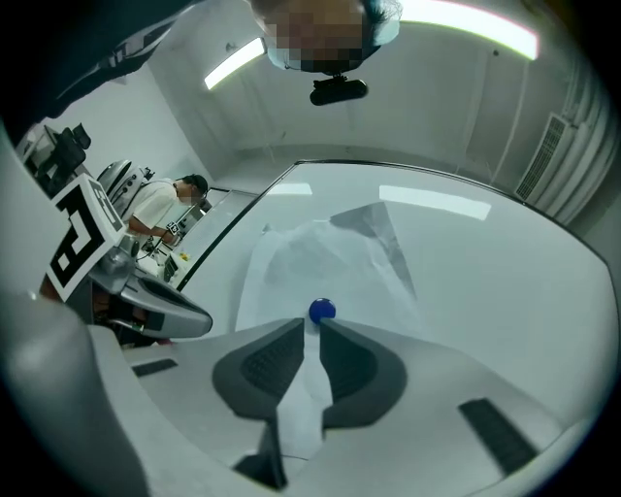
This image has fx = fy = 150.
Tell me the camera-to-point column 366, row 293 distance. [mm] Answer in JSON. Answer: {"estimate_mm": 156}
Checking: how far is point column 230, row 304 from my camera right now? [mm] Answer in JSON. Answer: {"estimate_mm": 193}
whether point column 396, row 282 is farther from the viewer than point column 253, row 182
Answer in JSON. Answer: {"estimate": false}
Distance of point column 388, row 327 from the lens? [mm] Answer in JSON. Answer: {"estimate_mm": 129}
